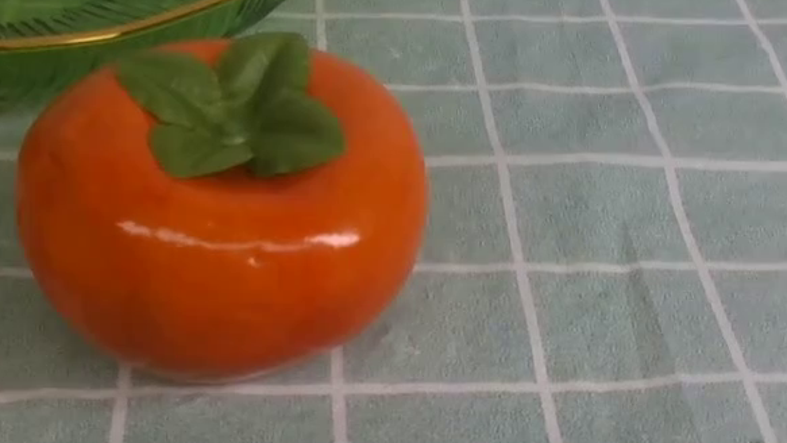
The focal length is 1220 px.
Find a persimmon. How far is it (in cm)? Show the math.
Pixel: (222, 184)
Opposite edges: (26, 257), (421, 158)
Span in pixels = √((421 - 26)² + (257 - 158)²) = 407 px
Real span ≈ 8.6 cm
Depth = focal length × real span / span in pixels = 1220 × 8.6 / 407 = 25.8 cm
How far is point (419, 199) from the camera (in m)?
0.27
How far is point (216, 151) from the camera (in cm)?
24.9
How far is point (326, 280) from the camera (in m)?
0.25
